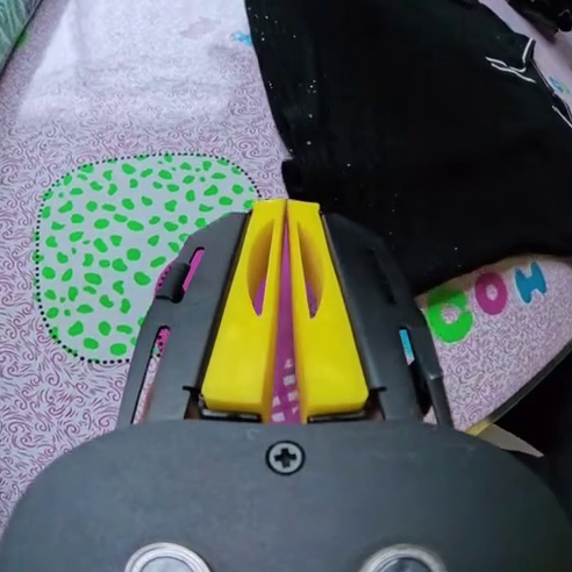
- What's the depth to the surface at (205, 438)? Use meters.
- The depth is 0.057 m.
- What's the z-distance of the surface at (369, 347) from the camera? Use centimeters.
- 7.7 cm, roughly.
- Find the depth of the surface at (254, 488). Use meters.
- The camera is 0.051 m from the surface at (254, 488).
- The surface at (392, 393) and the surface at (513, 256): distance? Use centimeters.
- It comes to 29.9 cm.
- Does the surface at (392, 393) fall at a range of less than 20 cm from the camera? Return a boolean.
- true
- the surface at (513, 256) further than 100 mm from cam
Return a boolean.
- true
